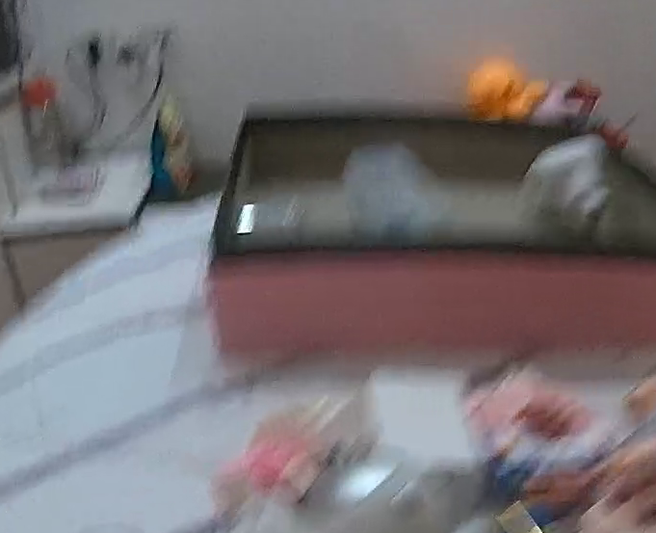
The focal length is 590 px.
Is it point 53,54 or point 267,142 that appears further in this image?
point 53,54

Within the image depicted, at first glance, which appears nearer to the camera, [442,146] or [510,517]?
[510,517]

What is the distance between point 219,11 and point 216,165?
1.272ft

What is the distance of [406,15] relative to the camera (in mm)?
1319

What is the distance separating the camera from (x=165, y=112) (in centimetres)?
125.6

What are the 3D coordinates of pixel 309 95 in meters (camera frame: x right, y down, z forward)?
(-0.036, -0.414, 1.397)

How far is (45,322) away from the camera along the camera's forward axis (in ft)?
0.924

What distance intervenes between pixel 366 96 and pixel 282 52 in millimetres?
224

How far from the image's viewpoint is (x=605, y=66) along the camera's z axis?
138.1 centimetres

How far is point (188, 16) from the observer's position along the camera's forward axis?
128.7 centimetres

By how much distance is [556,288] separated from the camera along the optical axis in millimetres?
253

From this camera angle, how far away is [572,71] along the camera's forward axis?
1.388 metres

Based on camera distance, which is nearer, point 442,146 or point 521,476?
point 521,476

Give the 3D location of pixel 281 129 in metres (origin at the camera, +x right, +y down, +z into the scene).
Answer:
(-0.033, -0.104, 0.439)

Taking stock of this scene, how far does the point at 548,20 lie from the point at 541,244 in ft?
4.372

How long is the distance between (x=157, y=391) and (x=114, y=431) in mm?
28

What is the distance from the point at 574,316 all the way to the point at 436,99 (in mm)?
1246

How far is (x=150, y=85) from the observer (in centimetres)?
134.0

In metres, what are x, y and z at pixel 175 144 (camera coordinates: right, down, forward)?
(-0.328, -0.279, 1.272)

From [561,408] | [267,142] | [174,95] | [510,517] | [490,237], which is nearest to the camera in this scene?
[510,517]

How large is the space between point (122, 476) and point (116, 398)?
4.6 cm

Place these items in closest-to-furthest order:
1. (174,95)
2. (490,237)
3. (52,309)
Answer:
(490,237)
(52,309)
(174,95)

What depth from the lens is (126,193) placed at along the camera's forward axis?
120.8 centimetres
